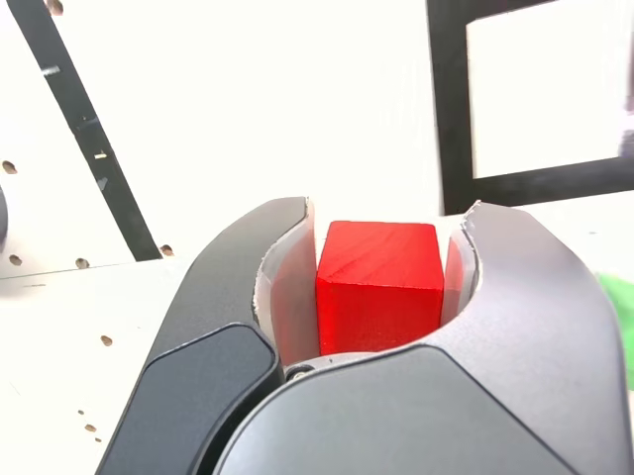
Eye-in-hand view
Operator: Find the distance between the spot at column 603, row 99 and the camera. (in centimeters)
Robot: 16.9 cm
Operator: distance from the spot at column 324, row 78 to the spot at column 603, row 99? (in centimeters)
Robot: 12.5 cm
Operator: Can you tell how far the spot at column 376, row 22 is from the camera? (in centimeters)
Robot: 16.8 cm
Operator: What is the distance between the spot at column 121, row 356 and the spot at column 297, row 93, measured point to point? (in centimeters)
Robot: 23.9 cm
